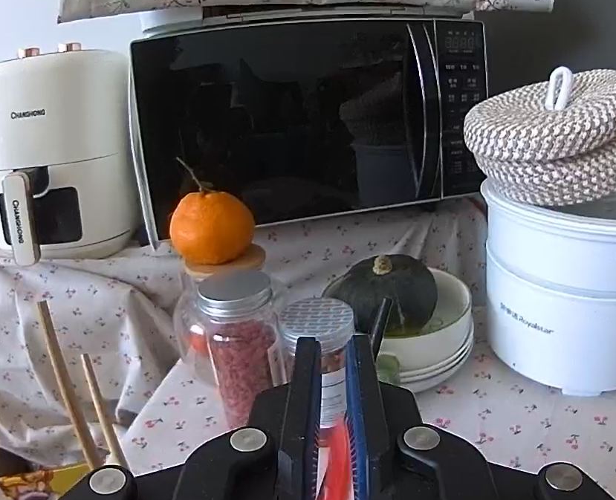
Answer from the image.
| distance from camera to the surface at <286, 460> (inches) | 3.1 |
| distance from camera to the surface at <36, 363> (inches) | 21.0 |
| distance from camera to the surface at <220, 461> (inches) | 2.9 |
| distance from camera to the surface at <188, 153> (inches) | 19.9 |
